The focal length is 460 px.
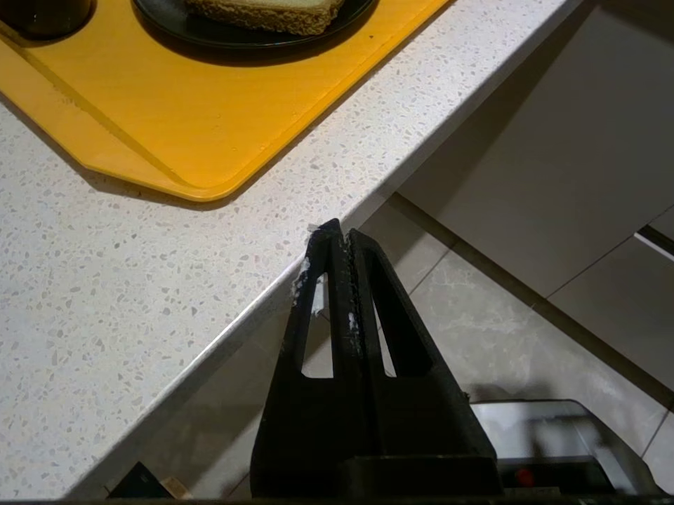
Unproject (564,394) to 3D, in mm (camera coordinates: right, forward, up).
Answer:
(509, 1069, -320)

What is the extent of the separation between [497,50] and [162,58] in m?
0.243

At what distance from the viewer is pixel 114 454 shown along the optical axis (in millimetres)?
220

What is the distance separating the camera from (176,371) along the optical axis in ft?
0.764

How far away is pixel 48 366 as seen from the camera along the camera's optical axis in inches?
9.03

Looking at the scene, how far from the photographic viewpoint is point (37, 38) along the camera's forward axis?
321mm

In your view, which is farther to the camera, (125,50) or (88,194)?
(125,50)

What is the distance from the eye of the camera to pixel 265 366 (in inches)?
42.08

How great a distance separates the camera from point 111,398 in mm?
225

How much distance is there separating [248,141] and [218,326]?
12.4cm

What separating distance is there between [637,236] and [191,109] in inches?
29.56

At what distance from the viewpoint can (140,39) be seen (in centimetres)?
33.0

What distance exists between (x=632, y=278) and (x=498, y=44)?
66.9cm

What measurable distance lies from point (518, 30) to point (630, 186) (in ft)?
1.570

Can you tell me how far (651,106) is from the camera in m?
0.619

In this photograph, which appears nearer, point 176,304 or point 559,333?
point 176,304

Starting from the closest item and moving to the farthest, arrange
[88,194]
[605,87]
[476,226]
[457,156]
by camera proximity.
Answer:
[88,194], [605,87], [457,156], [476,226]

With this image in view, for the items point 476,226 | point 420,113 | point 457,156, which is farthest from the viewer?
point 476,226

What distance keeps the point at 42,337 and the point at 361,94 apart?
0.250 meters

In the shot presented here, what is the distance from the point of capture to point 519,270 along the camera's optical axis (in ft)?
3.487

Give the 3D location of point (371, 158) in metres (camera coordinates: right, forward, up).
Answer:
(0.021, 0.300, 0.061)

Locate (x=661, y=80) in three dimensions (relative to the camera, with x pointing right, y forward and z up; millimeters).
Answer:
(392, 590, 209)
